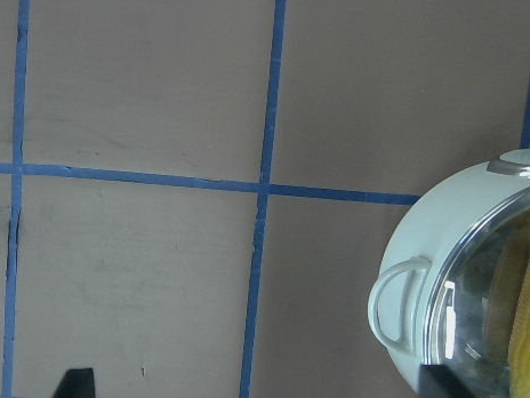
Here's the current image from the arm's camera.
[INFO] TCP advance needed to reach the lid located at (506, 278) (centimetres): 31.3
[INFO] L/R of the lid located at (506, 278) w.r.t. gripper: right
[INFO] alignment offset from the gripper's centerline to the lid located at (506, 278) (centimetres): 25.5 right, then 5.8 down
